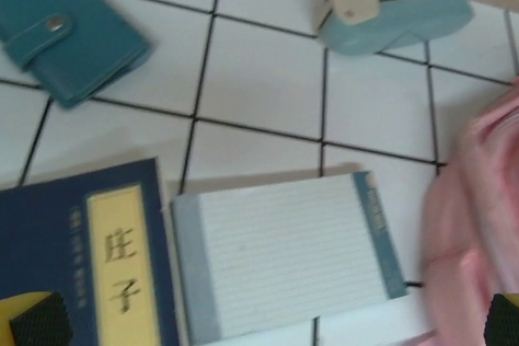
Input: Suppose the gripper picks items starting from the bottom of the frame and working up. Which of the notebook or the teal wallet does it pick second?
Output: the teal wallet
Input: Were this image turned on its side clockwise, would the shiny metal snap be shown below or above the notebook?
Output: above
Input: If the shiny metal snap slid into the notebook, which way would the notebook get knocked from the camera's view, left or right?
Output: right
Input: Before grasping, the arm should get the teal wallet into the image centre. Should the camera yaw left or right?
Output: left
Input: If the arm jogs its gripper a bit to the right in the camera image, does that move it away from or toward the teal wallet?
Output: away from
